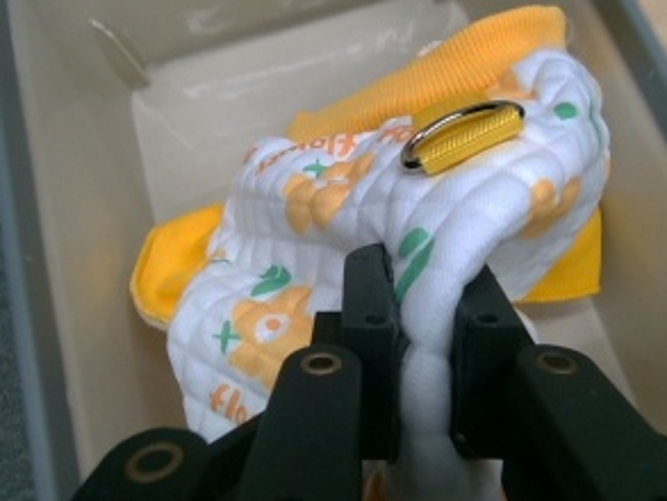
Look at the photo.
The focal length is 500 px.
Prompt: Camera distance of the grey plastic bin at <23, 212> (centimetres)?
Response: 14.4 centimetres

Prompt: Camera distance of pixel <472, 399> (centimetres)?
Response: 7.8 centimetres

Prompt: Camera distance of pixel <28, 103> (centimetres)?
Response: 16.4 centimetres

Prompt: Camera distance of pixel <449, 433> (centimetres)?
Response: 8.3 centimetres

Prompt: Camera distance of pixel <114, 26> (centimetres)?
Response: 22.1 centimetres

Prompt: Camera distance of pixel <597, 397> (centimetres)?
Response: 6.2 centimetres

